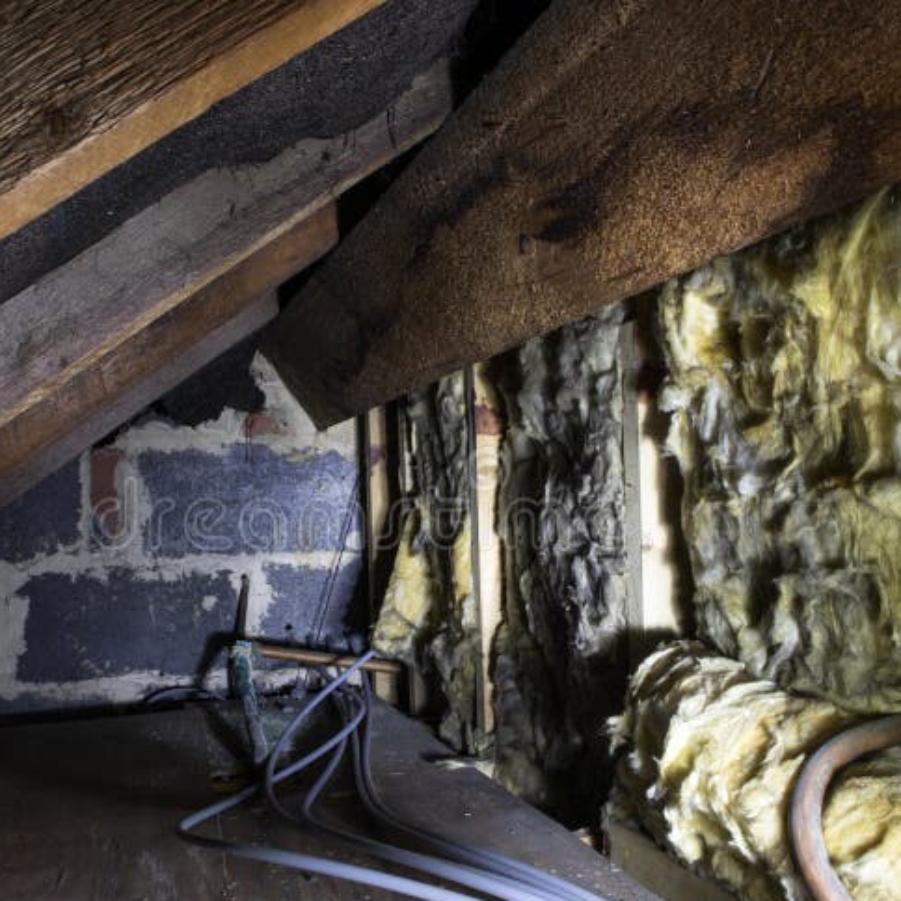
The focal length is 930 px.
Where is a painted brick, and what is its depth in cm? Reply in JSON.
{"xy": [123, 624], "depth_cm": 188.0}
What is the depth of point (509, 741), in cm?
145.3
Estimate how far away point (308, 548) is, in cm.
194.4
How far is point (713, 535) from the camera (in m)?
1.020
